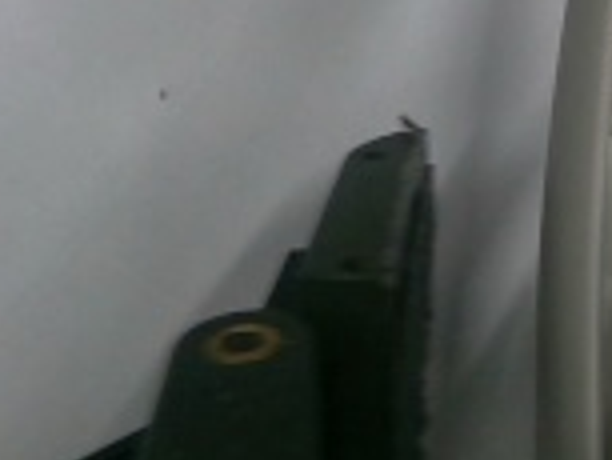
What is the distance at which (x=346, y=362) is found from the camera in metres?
0.073

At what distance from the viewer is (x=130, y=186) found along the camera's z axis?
12.4 centimetres

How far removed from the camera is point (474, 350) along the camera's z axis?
0.112m

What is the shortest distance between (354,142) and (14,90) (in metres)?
0.048

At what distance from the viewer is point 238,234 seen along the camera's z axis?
12.1cm

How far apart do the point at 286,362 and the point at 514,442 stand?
0.174 feet

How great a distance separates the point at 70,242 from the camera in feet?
0.406

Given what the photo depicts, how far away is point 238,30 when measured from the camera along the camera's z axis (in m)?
0.128

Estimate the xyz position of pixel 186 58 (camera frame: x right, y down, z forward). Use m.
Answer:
(-0.017, -0.025, 0.128)

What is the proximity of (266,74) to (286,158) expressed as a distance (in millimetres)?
13

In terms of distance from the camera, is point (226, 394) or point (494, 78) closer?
point (226, 394)

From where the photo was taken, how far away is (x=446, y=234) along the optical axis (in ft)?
0.381

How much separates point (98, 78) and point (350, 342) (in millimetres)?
72

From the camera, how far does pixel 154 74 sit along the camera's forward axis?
128 millimetres

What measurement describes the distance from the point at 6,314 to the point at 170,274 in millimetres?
21

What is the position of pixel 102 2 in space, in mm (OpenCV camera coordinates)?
(-29, -33, 132)

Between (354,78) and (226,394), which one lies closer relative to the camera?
(226,394)

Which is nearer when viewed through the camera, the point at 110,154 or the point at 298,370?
the point at 298,370

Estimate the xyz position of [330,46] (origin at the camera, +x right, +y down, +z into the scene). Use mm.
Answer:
(4, -26, 125)

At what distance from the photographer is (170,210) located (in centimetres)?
12.3

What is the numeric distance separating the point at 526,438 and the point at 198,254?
0.049 m
